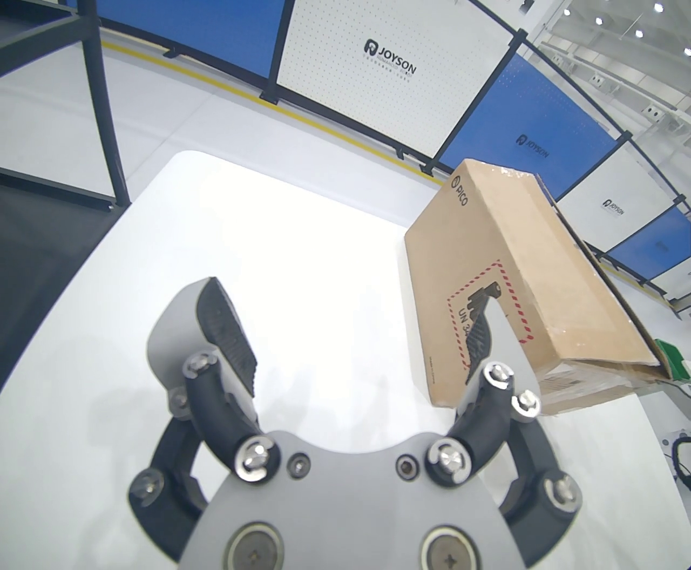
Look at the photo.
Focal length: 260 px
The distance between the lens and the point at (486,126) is 2.091 metres.
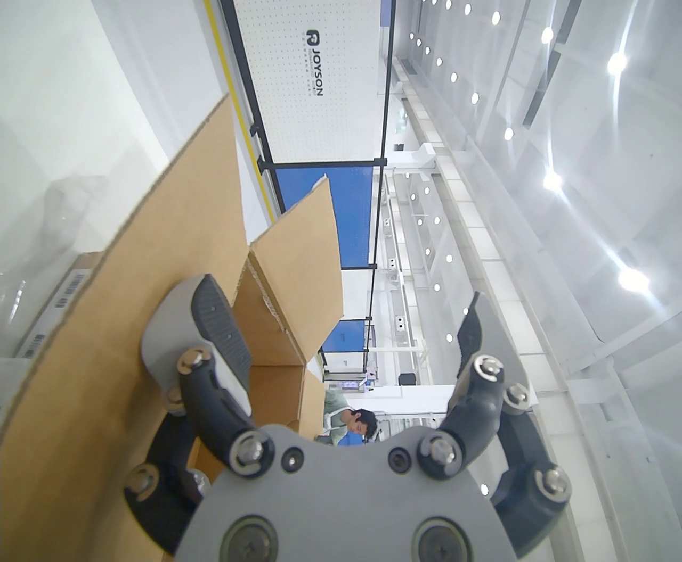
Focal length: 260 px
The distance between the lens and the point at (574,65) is 5.354 metres.
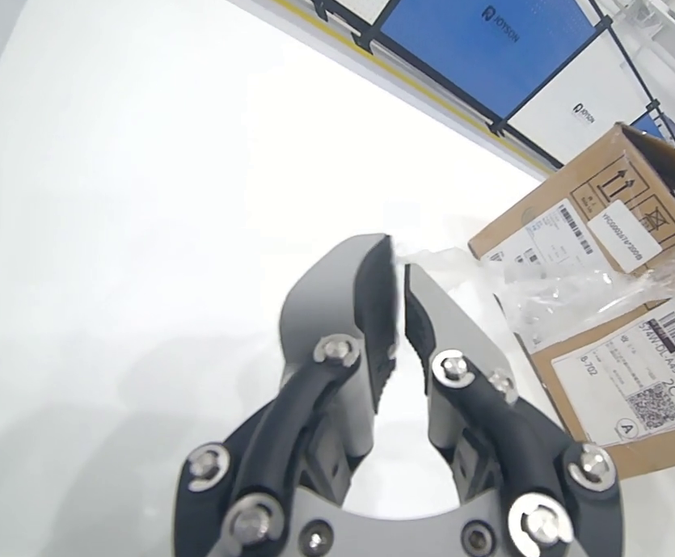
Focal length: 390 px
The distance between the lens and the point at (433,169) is 0.421 metres.
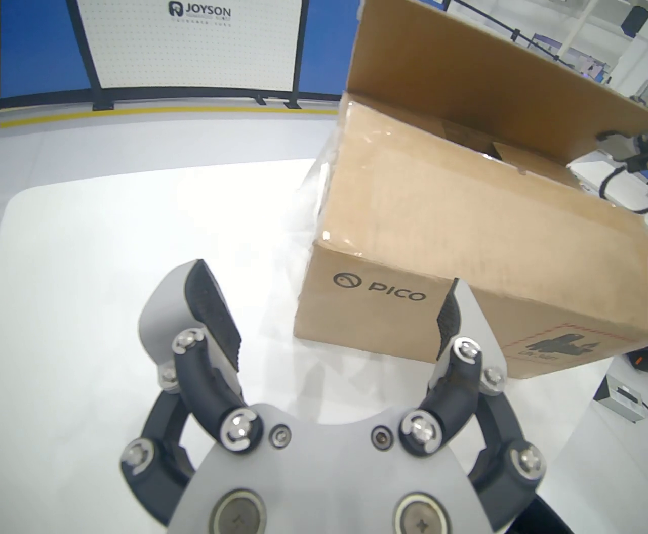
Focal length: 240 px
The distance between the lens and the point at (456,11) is 2.113 metres.
